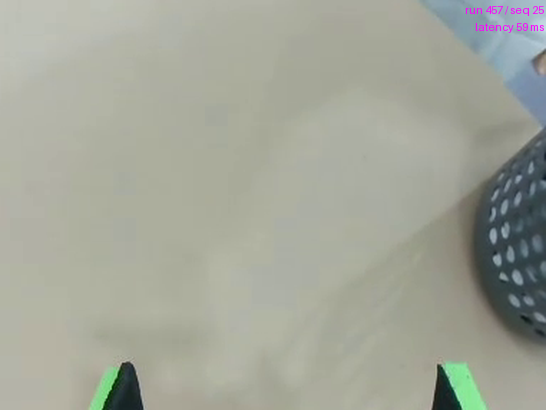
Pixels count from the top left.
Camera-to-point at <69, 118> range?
Maybe 41.3 cm.
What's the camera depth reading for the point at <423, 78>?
It's about 50.3 cm away.
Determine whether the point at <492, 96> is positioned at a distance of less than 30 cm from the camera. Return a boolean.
False
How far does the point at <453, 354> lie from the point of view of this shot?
Maybe 42.8 cm.
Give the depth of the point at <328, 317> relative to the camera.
Somewhere near 41.4 cm.
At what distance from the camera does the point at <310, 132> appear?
Roughly 45.7 cm from the viewpoint.
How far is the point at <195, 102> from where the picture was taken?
Depth: 44.2 cm.
